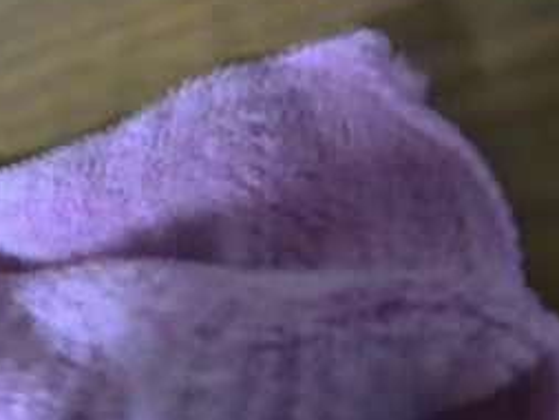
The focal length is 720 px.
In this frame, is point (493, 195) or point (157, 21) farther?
point (157, 21)

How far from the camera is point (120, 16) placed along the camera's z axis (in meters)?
0.13

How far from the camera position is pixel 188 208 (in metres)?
0.11

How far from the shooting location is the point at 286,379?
87 millimetres

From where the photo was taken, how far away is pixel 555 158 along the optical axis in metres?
0.09

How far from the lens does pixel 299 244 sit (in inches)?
3.99

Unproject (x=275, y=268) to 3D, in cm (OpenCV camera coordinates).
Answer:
(-0.1, 0.8, 10.1)

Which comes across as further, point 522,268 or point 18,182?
point 18,182

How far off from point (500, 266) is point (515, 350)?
1.1 centimetres

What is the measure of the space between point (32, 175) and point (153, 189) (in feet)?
0.10

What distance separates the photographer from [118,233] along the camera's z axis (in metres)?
0.12

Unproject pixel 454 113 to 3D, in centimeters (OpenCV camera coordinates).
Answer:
(2.2, -1.2, 9.7)

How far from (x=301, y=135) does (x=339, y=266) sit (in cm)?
1.9

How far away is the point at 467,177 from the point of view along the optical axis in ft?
0.30

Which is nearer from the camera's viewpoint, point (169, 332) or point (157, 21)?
point (169, 332)

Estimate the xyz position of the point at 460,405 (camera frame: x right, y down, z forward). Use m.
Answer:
(0.021, 0.023, 0.085)

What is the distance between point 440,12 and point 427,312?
0.133ft

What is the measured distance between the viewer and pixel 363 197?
98 millimetres

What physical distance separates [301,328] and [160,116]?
46mm

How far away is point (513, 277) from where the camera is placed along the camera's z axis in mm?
89
